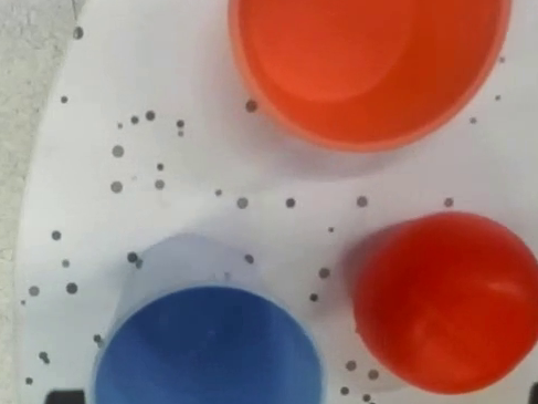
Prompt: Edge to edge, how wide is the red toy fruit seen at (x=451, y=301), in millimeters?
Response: 45 millimeters.

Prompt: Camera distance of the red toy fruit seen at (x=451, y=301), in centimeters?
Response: 19.2 centimeters.

